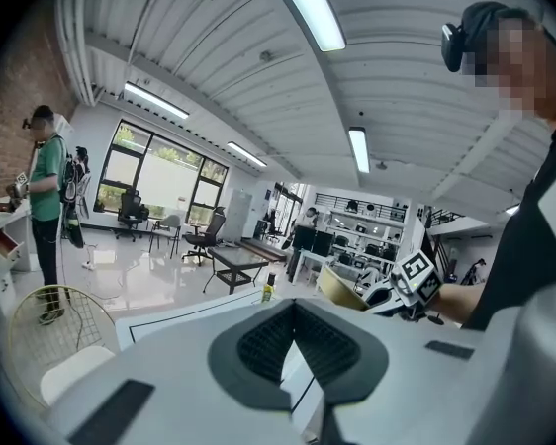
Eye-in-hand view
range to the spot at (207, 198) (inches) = 179.4
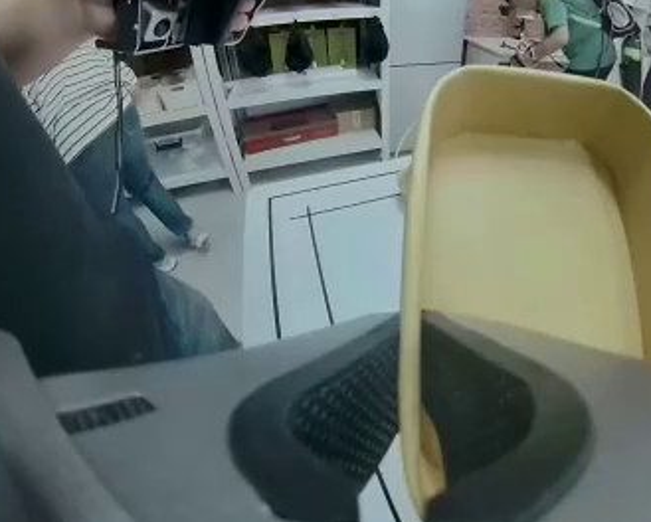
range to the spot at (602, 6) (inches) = 25.2
